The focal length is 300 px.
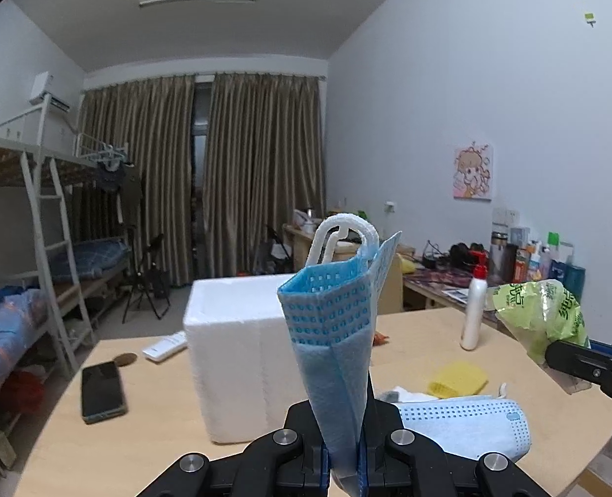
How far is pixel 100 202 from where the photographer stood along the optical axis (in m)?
3.129

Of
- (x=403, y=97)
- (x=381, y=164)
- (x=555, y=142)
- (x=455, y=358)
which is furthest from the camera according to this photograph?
(x=381, y=164)

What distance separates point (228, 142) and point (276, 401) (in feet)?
11.785

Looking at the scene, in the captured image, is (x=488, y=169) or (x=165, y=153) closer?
(x=488, y=169)

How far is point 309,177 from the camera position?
12.358ft

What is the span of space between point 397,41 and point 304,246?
2011mm

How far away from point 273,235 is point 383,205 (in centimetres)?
128.4

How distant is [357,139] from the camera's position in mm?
2853

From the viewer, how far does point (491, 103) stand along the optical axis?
4.012 ft

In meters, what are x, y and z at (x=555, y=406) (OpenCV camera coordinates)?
(0.384, 0.230, 0.301)

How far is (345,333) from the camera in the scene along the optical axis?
5.8 centimetres

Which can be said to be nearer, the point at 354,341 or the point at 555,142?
the point at 354,341

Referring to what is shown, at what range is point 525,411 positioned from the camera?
31.0 cm

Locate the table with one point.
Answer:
(93, 474)

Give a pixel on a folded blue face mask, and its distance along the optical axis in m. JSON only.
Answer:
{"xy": [335, 346], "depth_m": 0.058}

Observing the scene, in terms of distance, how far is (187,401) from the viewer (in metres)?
0.376

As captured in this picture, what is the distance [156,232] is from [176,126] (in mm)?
1316

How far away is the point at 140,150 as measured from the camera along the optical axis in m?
3.186

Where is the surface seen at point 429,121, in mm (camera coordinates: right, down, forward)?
(766, -865, 1753)
